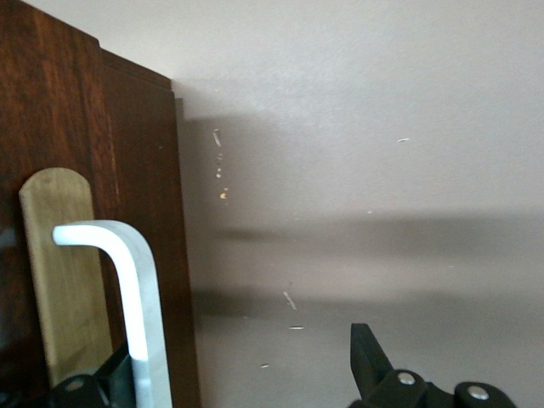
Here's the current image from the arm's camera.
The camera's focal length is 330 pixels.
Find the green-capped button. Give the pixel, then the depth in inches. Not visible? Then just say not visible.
not visible
